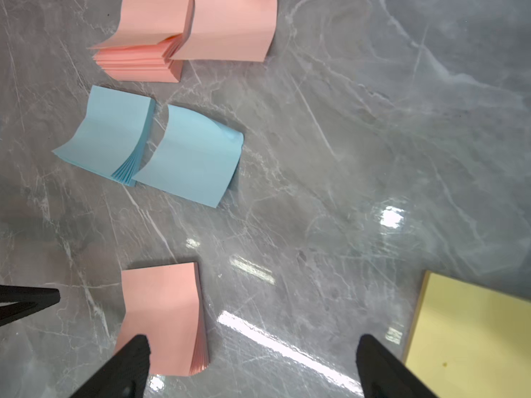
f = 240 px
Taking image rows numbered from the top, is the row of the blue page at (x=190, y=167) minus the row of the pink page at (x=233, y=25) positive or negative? positive
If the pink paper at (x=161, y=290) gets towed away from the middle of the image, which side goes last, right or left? right
